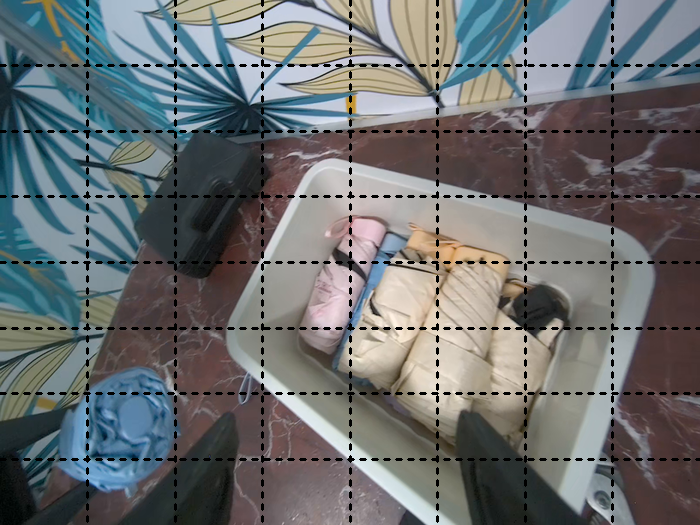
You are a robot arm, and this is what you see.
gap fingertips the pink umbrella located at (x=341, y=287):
24.6 cm
